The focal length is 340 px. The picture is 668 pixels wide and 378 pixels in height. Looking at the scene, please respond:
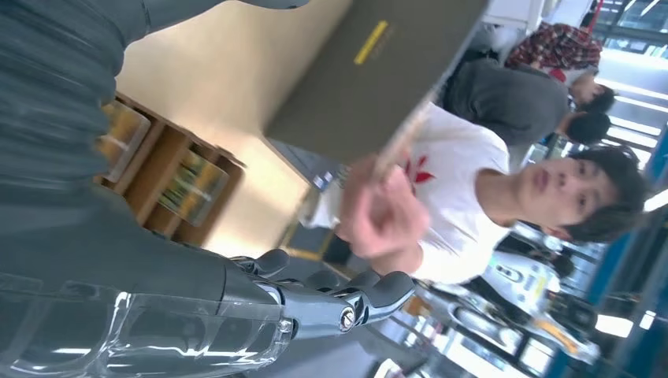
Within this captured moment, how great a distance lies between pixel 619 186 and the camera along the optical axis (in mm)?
603

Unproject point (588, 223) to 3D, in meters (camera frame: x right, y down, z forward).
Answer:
(0.476, 0.055, 0.627)

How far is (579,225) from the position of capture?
0.638 meters

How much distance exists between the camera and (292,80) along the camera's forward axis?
1.724 feet

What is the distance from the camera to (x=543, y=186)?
0.665m

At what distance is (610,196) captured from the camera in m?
0.606

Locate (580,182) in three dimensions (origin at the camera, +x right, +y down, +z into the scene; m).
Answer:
(0.464, -0.021, 0.630)

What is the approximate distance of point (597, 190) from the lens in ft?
2.022

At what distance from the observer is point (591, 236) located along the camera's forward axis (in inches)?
24.74

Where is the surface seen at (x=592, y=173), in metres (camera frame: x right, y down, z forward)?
(0.483, -0.037, 0.624)

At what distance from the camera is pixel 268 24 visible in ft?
1.444

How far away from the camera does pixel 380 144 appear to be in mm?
358
